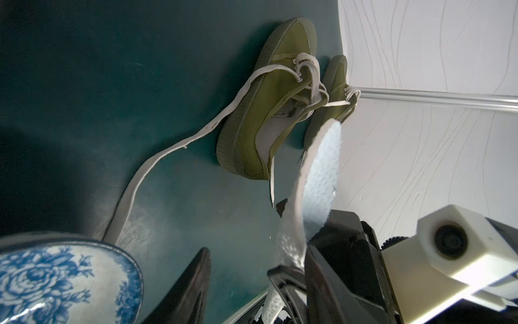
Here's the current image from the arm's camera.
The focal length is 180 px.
quick check: the insole @ (322, 168) left or right of the tool tip
Answer: Right.
Where is the olive shoe @ (260, 111) relative to my fingertips, in my own frame?
Answer: 5 mm to the right; 37 mm up; 148 mm forward.
If we only count the gripper's forward direction, how far is the insole @ (322, 168) from the fingertips?
Answer: 31 mm.
